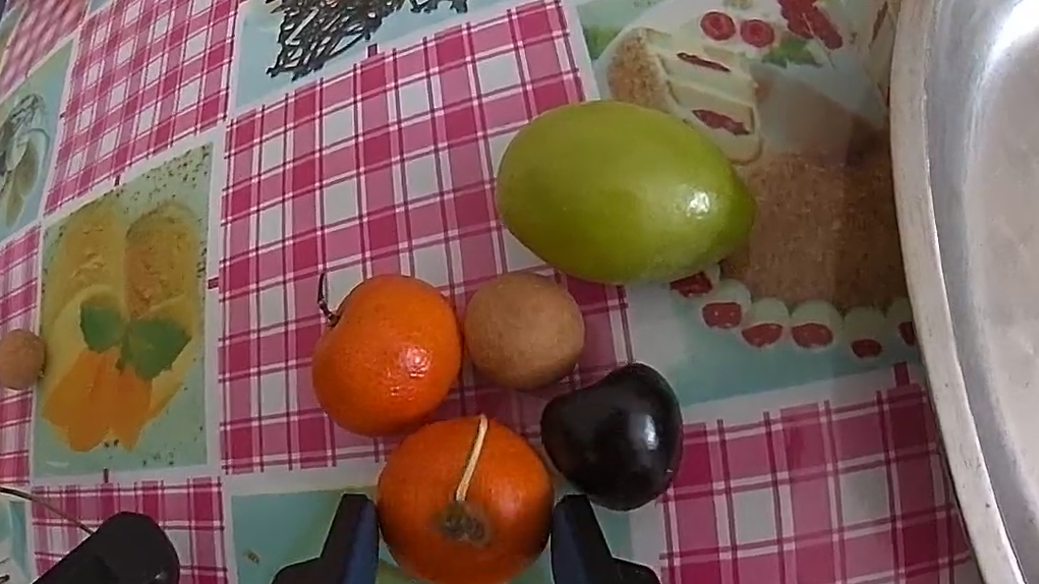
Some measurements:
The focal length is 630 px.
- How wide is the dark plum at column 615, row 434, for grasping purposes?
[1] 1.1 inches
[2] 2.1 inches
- 1
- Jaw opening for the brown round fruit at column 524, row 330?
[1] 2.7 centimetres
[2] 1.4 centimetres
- 1
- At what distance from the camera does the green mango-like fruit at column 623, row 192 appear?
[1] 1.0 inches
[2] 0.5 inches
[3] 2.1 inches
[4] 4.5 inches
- 4
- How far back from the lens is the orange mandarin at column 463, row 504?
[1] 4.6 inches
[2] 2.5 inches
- 1
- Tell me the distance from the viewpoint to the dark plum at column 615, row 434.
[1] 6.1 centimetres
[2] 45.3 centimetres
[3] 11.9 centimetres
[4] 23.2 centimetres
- 3
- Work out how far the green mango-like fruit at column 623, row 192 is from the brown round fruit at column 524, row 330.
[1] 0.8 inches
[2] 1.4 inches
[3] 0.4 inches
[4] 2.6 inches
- 2
